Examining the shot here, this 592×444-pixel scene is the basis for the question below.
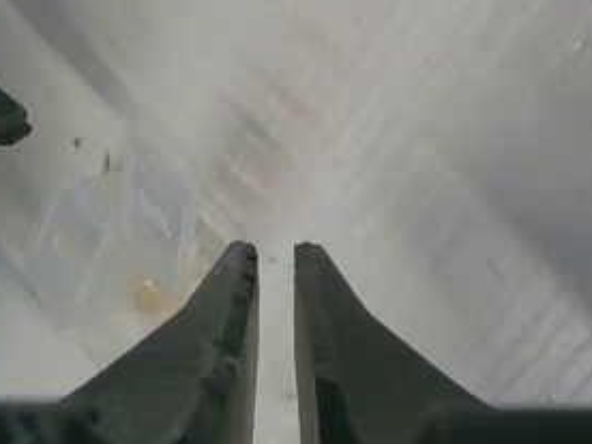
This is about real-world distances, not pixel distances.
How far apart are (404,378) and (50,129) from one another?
0.700ft

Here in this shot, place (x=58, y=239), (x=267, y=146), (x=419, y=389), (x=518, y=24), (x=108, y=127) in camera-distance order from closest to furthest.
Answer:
(x=419, y=389) → (x=518, y=24) → (x=267, y=146) → (x=108, y=127) → (x=58, y=239)

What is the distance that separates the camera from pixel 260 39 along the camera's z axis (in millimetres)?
211

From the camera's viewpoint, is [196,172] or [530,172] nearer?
[530,172]

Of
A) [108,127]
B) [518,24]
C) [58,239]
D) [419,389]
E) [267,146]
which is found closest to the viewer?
[419,389]

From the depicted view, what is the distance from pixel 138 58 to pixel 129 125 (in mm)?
20

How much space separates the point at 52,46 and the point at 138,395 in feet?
0.690

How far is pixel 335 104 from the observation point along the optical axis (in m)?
0.198

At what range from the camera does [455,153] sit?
180 mm

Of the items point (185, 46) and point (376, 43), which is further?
point (185, 46)

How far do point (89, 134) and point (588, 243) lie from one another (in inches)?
6.27

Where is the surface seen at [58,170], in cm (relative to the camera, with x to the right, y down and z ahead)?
(-7.8, -1.7, 27.3)

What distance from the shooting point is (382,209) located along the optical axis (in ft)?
0.636

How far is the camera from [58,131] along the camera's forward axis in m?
0.271

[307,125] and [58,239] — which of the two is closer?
[307,125]

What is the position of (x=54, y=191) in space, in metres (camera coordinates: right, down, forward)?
(-0.080, -0.010, 0.277)

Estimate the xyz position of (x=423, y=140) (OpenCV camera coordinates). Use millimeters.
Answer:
(28, -18, 184)

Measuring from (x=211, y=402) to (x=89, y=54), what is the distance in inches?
7.75

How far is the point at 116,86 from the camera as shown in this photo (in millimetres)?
249

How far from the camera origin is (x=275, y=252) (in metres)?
0.217

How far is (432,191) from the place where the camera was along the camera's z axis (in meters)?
0.185

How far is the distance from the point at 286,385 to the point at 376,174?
63 mm

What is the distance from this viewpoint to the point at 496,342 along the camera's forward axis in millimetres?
180
